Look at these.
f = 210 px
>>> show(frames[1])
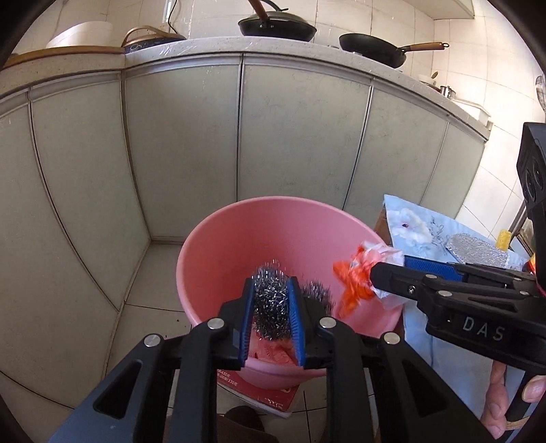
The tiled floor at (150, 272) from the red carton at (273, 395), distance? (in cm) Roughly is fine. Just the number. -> 66
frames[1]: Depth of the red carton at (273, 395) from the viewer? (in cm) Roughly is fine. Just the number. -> 27
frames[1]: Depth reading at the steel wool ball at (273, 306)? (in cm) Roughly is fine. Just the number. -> 13
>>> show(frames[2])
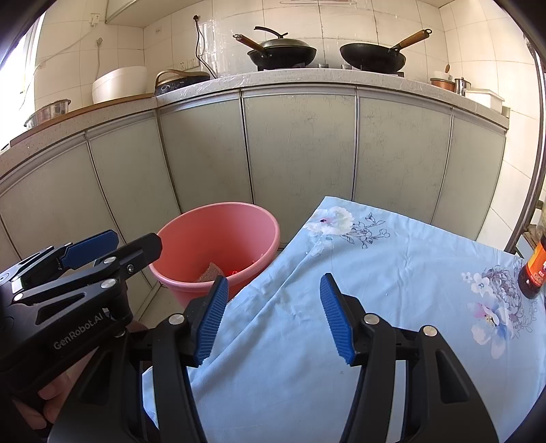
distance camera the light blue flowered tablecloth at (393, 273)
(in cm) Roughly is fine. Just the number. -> 24
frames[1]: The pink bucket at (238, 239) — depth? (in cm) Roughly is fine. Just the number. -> 28
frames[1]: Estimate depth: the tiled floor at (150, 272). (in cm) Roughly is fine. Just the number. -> 71
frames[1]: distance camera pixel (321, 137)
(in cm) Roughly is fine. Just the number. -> 59
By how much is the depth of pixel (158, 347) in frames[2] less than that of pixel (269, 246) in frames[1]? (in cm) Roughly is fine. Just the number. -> 25
